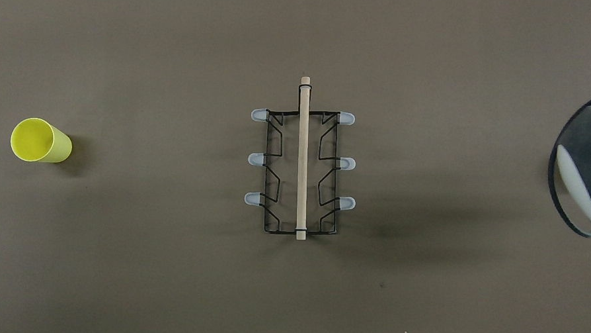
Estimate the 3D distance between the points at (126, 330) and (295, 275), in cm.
32.0
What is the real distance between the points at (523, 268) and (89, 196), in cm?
81.9
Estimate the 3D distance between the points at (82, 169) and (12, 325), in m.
0.303
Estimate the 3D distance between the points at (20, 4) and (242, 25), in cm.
44.1
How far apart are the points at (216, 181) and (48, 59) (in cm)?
40.8
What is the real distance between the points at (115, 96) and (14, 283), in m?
0.389
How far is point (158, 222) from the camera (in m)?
0.849
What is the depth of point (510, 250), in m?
0.842
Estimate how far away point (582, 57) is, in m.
0.882
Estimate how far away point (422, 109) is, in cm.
87.6
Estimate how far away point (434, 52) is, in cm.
88.4
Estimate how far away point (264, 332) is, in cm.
82.1
